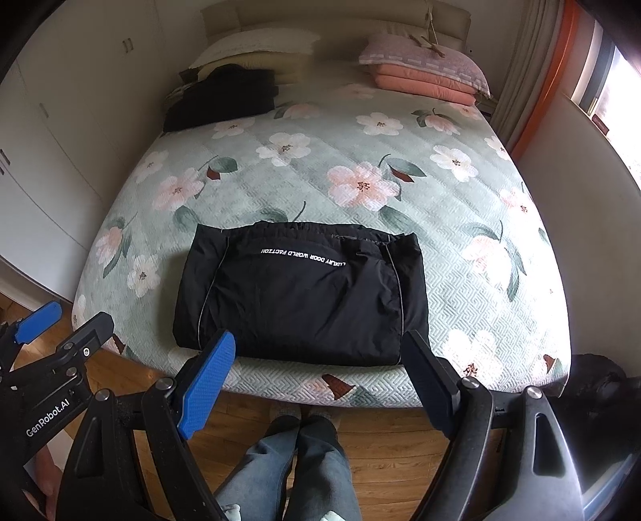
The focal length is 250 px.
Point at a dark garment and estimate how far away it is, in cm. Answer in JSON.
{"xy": [299, 291], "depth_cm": 45.4}
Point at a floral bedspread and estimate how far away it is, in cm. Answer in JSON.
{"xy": [343, 149], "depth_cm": 80.7}
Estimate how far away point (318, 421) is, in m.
0.799
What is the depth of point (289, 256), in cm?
48.0
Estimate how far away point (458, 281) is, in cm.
56.3
